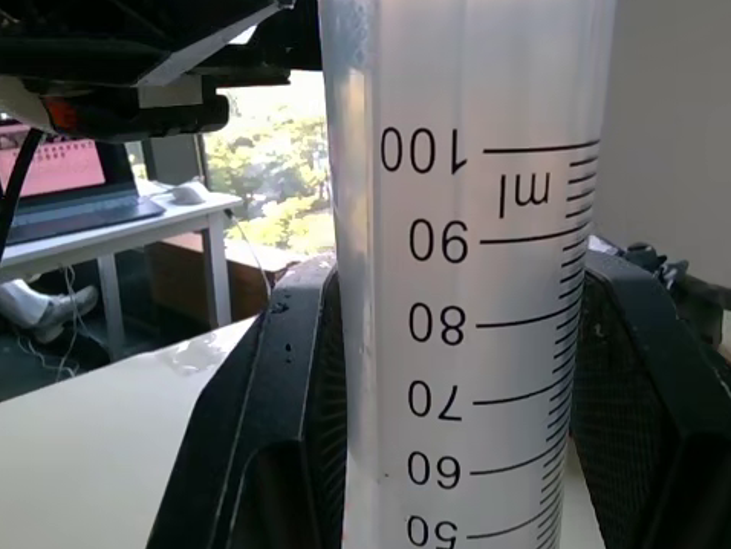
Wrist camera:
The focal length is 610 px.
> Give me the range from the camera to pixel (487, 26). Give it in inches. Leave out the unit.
2.5
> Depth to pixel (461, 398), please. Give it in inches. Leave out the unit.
3.0
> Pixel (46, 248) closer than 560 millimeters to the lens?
No.
